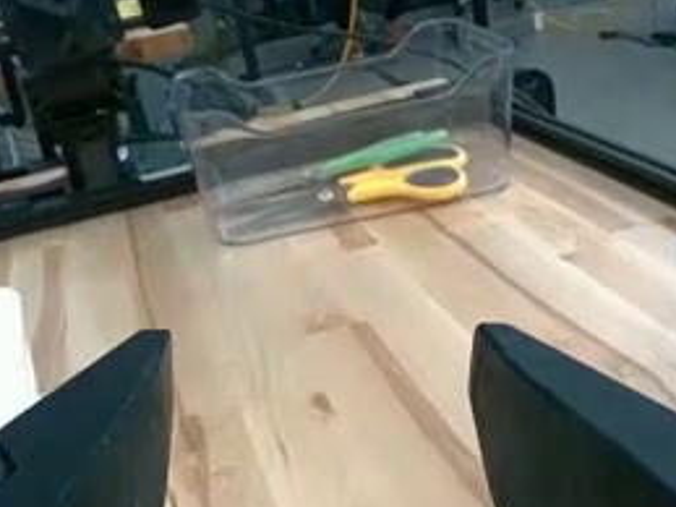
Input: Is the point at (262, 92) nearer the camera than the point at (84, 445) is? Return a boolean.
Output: False
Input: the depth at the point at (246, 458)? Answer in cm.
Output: 41.7 centimetres.
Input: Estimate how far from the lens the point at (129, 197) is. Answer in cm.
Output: 75.5 centimetres.
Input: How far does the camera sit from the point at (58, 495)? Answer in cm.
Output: 6.4 centimetres.
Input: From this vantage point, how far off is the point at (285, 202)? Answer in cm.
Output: 64.2 centimetres.
